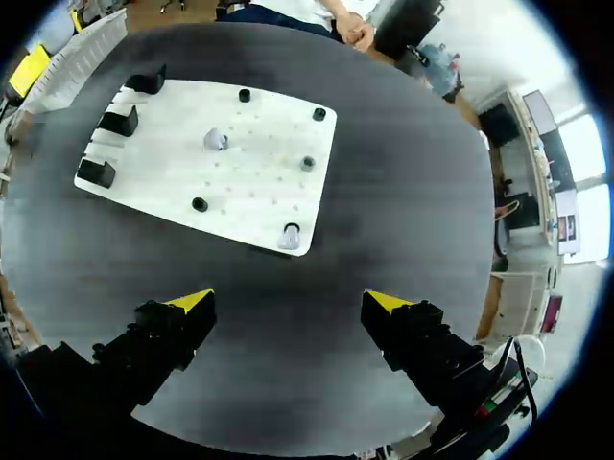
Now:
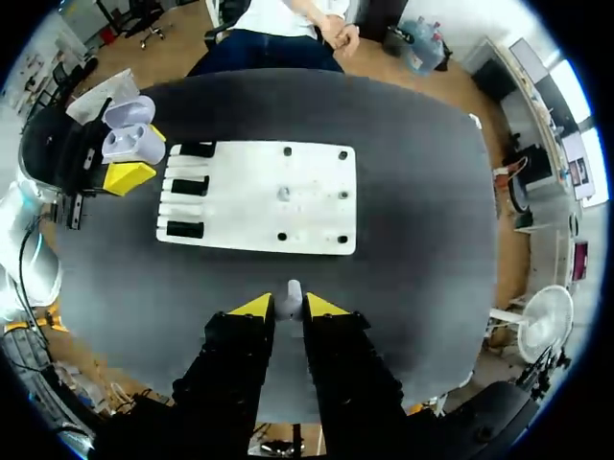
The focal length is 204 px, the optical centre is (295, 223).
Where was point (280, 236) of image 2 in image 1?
[196, 202]
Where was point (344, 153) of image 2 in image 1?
[322, 112]
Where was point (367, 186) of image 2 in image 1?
[344, 164]
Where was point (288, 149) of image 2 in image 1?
[245, 92]
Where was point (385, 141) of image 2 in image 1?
[379, 119]
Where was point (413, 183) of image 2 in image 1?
[408, 179]
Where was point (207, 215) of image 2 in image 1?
[125, 159]
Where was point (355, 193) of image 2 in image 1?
[325, 167]
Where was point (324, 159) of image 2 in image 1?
[292, 114]
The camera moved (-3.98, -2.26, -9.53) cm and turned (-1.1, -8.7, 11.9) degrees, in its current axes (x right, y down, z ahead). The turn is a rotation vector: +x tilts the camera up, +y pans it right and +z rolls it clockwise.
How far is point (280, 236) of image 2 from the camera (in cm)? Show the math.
In image 1: (196, 202)
Lens distortion: too large to triangulate
Estimated depth ~ 26.1 cm
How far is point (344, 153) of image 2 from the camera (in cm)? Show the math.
In image 1: (322, 112)
Lens distortion: too large to triangulate
Estimated depth ~ 27.7 cm
